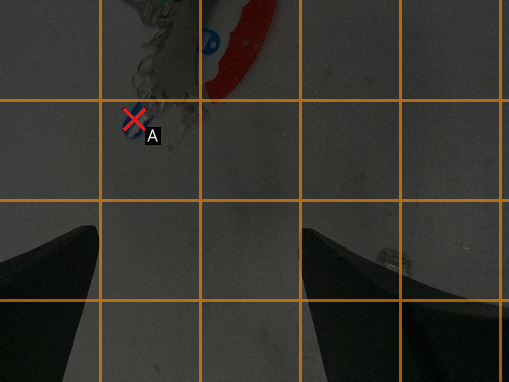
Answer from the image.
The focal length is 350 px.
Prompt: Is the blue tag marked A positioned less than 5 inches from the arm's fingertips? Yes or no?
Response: no

